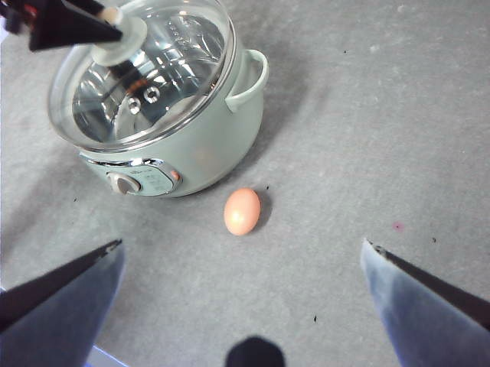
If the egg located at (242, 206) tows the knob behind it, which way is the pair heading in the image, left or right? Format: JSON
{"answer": "right"}
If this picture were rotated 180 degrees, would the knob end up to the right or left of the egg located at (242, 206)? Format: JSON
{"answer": "right"}
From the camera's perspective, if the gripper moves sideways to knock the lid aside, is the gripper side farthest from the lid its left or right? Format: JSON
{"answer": "right"}
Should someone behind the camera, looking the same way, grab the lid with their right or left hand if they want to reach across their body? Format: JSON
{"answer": "right"}
